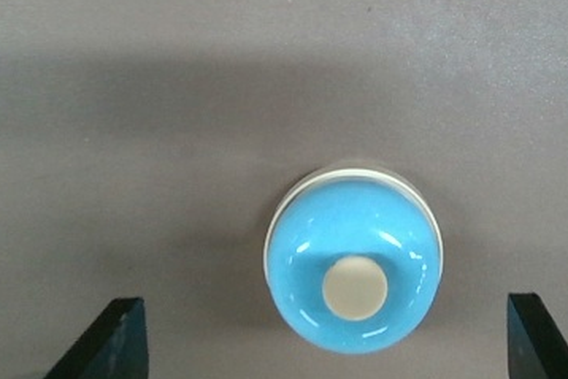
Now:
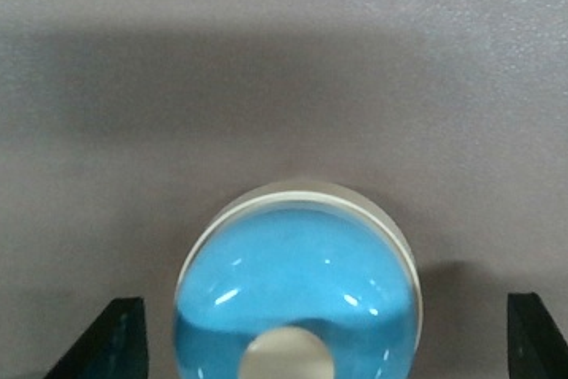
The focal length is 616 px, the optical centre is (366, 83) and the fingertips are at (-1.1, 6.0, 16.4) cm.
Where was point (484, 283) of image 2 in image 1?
[487, 239]
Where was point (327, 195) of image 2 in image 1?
[375, 172]
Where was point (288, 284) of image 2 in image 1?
[352, 231]
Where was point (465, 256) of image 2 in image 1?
[473, 219]
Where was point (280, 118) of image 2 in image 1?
[338, 116]
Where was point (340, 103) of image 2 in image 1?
[382, 107]
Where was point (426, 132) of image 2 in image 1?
[445, 128]
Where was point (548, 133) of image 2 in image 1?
[533, 130]
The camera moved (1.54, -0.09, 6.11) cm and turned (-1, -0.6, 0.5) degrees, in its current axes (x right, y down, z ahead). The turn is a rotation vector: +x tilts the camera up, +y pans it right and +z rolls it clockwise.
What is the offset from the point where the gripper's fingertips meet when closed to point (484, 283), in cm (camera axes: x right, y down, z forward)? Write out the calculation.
Match in image 1: (487, 239)
Lens distortion: small
Corrected for the turn = (487, 239) rotated by (1, 0.6, -0.5) degrees = (494, 227)
Shift in y = 227 - 283 = -56 px
Pixels from centre = 227 - 83 = 144 px
Depth = (focal length * move down - pixels from centre * move ahead) / shift = (616 * (-0.09) - 144 * 6.11) / (-56) = (-55.44 - 879.84) / (-56) = -935.28 / (-56) = 16.7 cm
Right of the camera = (x - centre x) * depth / focal length = (484 - 366) * 16.7 / 616 = 3.2 cm
Down from the camera = (y - centre y) * depth / focal length = (283 - 83) * 16.7 / 616 = 5.4 cm
From the fingertips = (right, down, depth) - fingertips = (3.2, 5.4, 16.7) - (-1.1, 6.0, 16.4) = (4.3, -0.6, 0.3) cm
Between the fingers? maybe
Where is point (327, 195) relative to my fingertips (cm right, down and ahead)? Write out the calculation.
Match in image 1: (375, 172)
Lens distortion: small
Corrected for the turn = (375, 172) rotated by (1, 0.6, -0.5) degrees = (382, 161)
Shift in x = 382 - 327 = 55 px
Pixels from centre = 382 - 366 = 16 px
Depth = (focal length * move right - pixels from centre * move ahead) / shift = (616 * 1.54 - 16 * 6.11) / 55 = (948.64 - 97.76) / 55 = 850.88 / 55 = 15.5 cm
Right of the camera = (x - centre x) * depth / focal length = (327 - 366) * 15.5 / 616 = -1.0 cm
Down from the camera = (y - centre y) * depth / focal length = (195 - 83) * 15.5 / 616 = 2.8 cm
From the fingertips = (right, down, depth) - fingertips = (-1.0, 2.8, 15.5) - (-1.1, 6.0, 16.4) = (0.1, -3.2, -0.9) cm
Between the fingers? no
